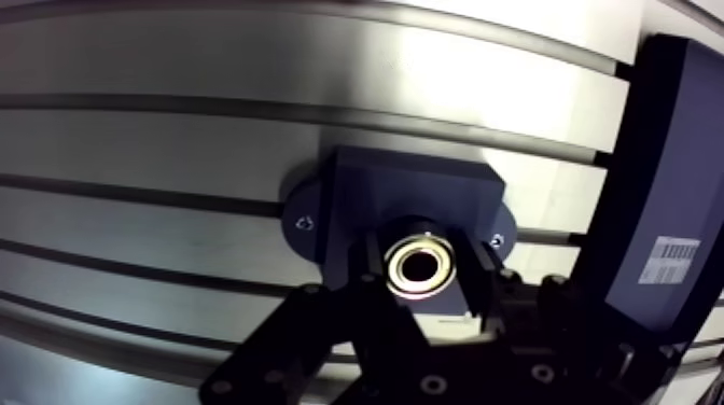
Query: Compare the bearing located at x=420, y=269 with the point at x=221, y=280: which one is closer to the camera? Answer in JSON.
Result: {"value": "bearing located at x=420, y=269"}
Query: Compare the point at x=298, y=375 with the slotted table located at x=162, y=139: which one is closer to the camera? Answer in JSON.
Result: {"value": "point at x=298, y=375"}
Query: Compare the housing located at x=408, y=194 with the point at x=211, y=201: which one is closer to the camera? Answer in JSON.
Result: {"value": "housing located at x=408, y=194"}
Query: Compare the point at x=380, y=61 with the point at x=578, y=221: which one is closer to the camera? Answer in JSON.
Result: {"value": "point at x=380, y=61"}
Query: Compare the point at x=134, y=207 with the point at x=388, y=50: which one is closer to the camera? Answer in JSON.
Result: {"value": "point at x=388, y=50"}
